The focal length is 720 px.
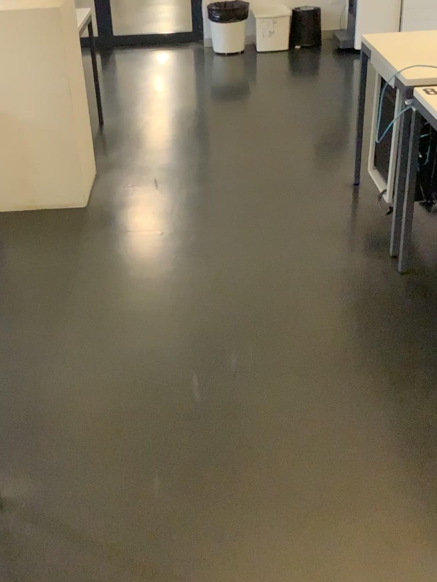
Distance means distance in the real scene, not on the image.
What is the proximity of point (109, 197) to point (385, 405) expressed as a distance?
6.38ft

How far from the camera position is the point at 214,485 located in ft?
6.39

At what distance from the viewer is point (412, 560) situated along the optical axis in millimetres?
1733

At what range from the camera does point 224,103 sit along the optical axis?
4899 mm

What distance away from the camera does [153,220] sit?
336 centimetres

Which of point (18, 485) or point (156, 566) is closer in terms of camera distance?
point (156, 566)

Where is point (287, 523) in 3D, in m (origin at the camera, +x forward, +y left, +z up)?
(1.83, -0.17, -0.57)

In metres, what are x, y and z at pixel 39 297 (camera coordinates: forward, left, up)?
(2.79, 0.70, -0.03)

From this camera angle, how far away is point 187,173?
3.84 metres

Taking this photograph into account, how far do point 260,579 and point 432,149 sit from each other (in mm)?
1772

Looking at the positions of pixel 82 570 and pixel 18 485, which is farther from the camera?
pixel 18 485

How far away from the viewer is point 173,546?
178 centimetres

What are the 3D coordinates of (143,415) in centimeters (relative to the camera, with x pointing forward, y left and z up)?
(219, 23, -37)

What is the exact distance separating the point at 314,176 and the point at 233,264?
1.02 meters

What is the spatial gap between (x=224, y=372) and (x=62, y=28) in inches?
69.9

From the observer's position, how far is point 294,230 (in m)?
3.22

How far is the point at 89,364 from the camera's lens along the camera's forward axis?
94.9 inches

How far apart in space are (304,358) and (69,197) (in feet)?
5.42

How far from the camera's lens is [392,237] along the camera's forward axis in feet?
9.51

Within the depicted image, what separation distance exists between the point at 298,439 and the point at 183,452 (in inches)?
12.8
